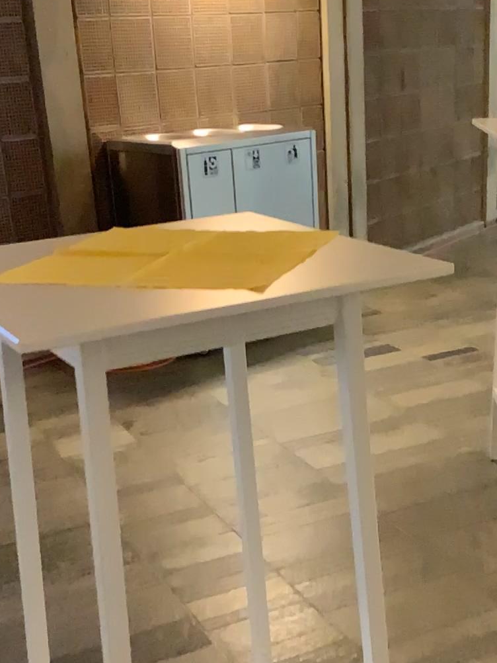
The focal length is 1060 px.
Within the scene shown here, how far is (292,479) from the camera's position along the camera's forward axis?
3733mm

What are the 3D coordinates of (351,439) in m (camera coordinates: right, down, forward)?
(0.15, 0.16, 1.55)

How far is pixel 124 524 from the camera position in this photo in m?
3.47

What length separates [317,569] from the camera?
3.07 metres

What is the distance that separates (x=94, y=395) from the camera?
1303mm

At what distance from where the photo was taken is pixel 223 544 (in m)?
3.23

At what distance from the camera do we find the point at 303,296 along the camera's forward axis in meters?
1.36

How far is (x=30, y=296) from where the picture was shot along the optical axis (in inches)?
53.3

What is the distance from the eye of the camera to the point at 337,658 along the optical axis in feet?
8.60

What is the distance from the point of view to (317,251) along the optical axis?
1549mm
